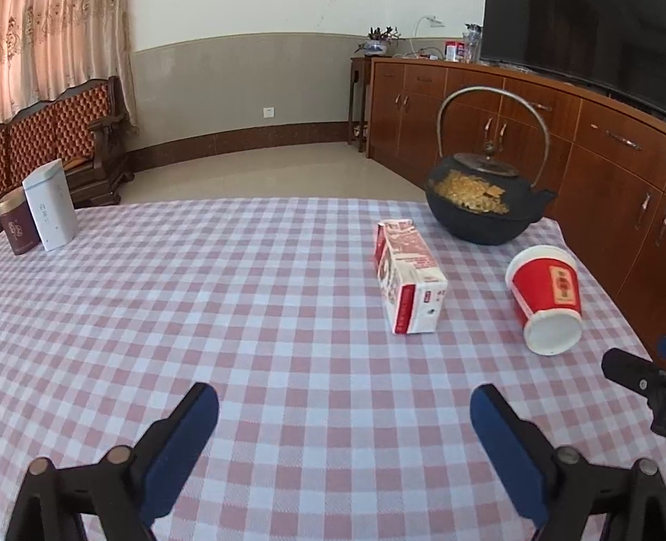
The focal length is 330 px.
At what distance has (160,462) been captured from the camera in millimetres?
63

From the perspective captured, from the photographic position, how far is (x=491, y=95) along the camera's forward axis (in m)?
1.129

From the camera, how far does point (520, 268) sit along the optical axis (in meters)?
0.258

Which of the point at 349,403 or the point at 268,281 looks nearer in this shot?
the point at 349,403

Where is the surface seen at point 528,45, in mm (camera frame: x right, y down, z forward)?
(920, -1112, 1074)

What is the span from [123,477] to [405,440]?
167mm

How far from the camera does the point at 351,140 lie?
2.567 metres

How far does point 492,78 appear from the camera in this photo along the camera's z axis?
42.94 inches

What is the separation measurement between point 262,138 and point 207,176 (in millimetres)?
701

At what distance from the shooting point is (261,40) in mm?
1982

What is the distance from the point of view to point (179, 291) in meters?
0.297

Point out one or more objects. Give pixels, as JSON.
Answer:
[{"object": "wooden sofa", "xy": [48, 147]}]

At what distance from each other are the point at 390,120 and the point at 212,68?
4.556 ft

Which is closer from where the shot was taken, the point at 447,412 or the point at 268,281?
the point at 447,412

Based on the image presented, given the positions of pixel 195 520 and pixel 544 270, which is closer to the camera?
pixel 195 520

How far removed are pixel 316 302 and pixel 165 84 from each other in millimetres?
2499

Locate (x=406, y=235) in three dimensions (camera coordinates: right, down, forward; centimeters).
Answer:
(6.6, -3.2, 28.7)

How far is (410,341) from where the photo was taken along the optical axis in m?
0.248
